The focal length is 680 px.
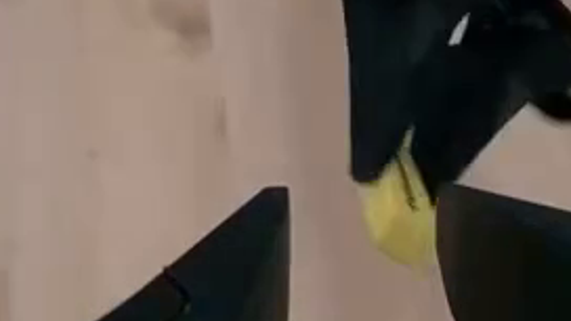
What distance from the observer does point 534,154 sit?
45.6cm

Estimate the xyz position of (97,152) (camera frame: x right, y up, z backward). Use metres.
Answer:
(-0.124, 0.006, -0.457)

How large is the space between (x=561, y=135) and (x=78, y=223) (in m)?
0.324

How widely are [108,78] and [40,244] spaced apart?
0.126 metres

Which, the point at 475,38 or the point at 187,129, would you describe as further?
the point at 187,129

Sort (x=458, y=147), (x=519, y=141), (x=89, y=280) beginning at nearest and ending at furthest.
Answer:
(x=458, y=147) → (x=89, y=280) → (x=519, y=141)

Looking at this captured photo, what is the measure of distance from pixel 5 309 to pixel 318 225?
0.189 metres

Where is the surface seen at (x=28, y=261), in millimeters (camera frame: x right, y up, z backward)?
(-154, -60, -421)

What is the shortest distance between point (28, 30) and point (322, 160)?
0.242 meters

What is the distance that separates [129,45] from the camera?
501mm

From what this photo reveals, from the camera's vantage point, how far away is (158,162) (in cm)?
45.4

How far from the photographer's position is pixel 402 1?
0.691ft

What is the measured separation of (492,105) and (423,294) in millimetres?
216

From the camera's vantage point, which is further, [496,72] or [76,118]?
[76,118]

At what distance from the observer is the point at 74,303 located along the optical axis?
40.9 centimetres

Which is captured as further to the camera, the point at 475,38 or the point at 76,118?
the point at 76,118

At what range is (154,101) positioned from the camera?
0.477m

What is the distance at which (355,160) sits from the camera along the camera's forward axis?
21.1cm

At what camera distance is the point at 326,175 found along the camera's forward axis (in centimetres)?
44.9

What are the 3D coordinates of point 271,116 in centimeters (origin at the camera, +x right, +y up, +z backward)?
(-0.9, 3.1, -47.1)

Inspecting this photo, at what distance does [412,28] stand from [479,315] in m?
0.128

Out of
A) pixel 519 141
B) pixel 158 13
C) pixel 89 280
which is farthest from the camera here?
pixel 158 13

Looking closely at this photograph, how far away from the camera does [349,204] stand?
1.437 ft
